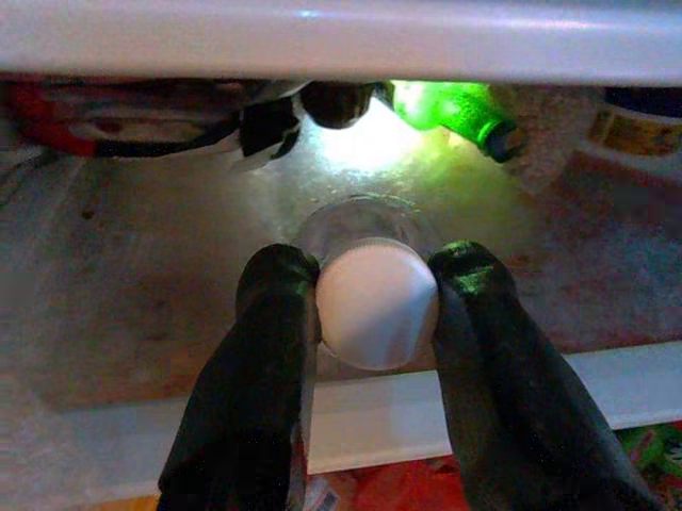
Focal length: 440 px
From where this photo was taken, how far away is the green bottle near (453, 108)? Answer in a sentence.
I'd say 35.3 centimetres.

Give me the range from the camera to pixel (653, 449). Tell me briefly.
About 28.9 centimetres from the camera.

Depth check: which is nearer the camera, pixel (25, 247) or the white cap near (378, 302)? Tell me briefly.
the white cap near (378, 302)

Report the point-to-point distance between the green bottle near (453, 108) and pixel (392, 279). Tell me briefly.
30.5 centimetres or so.

